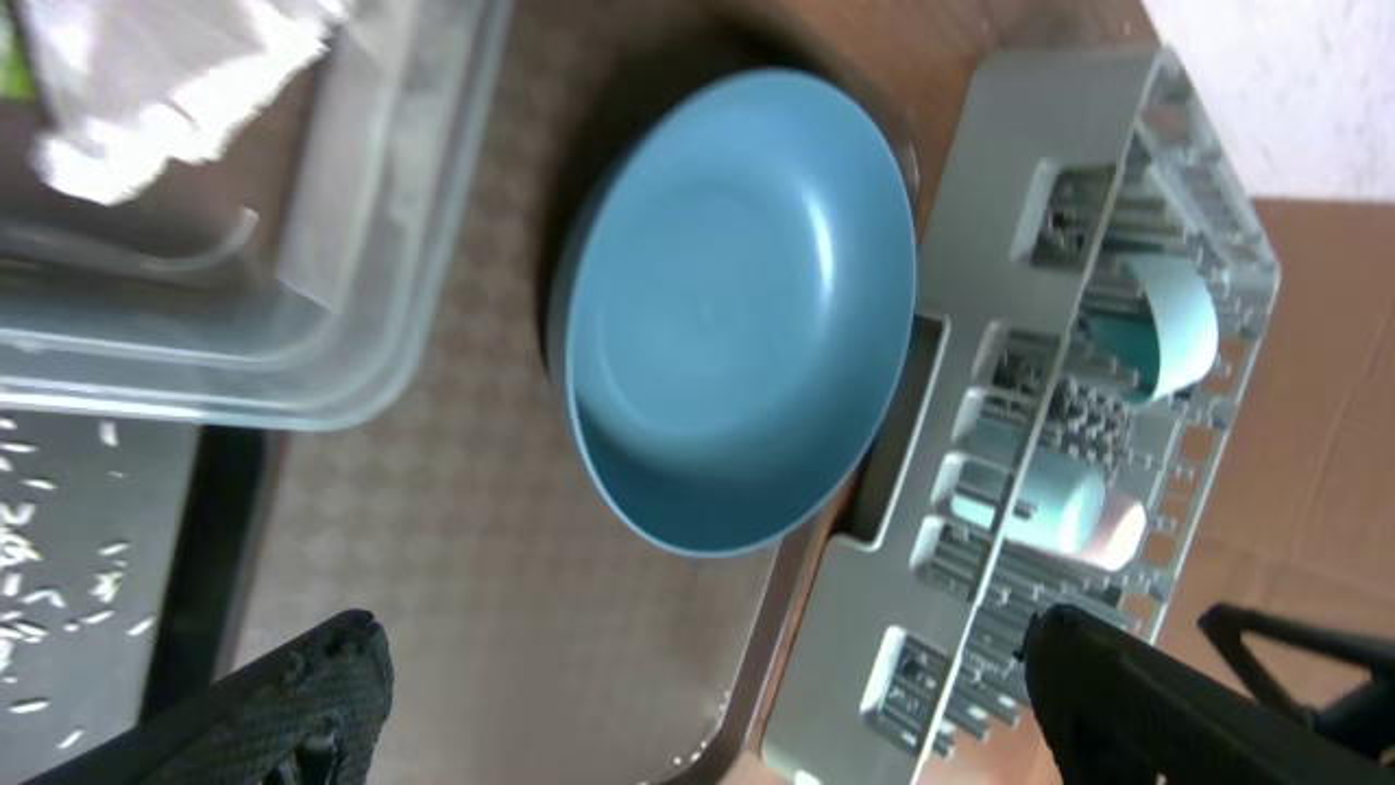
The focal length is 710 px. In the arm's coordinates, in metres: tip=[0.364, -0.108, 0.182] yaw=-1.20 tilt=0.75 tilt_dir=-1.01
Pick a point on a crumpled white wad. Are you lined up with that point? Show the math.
Crumpled white wad: at (153, 99)
Spot straight below the gripper: (308, 356)
Offset right in the image: about -0.033 m
Offset up in the image: about 0.073 m
Image right, in the arm's axes = (cos(yaw), sin(yaw)) = (cos(-1.20), sin(-1.20)) = (0.362, -0.932)
Image up, in the arm's axes = (-sin(yaw), cos(yaw)) = (0.932, 0.362)
Move = offset right * image right + offset up * image up = -0.033 * (0.362, -0.932) + 0.073 * (0.932, 0.362) = (0.056, 0.057) m
Goal = tip + move = (0.364, -0.108) + (0.056, 0.057) = (0.420, -0.051) m
Distance to move = sqrt(0.056^2 + 0.057^2) = 0.080 m
Lined up (within 0.02 m)? 0.080 >= 0.02, so no
